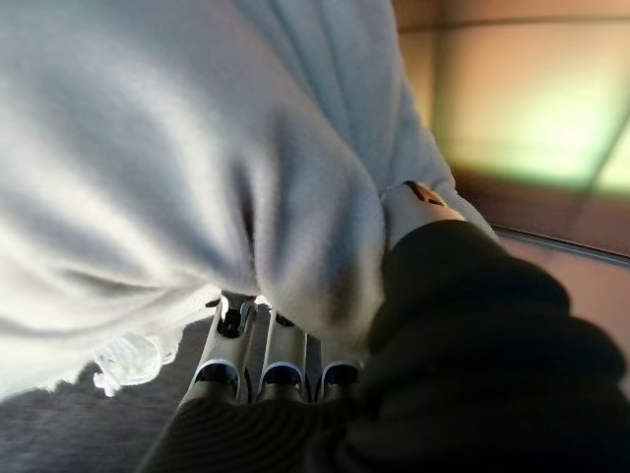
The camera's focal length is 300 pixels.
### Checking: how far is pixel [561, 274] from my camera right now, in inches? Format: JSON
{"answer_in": 34.4}

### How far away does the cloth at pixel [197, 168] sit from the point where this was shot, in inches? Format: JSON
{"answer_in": 2.5}

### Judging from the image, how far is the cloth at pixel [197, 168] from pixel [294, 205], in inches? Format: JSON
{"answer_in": 0.9}

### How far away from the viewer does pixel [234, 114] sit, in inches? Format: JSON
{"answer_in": 2.4}

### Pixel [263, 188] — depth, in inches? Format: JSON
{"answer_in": 2.5}

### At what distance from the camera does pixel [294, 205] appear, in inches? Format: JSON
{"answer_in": 2.6}

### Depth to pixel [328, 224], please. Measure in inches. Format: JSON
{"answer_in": 2.6}

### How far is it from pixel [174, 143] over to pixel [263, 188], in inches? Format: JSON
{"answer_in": 0.8}

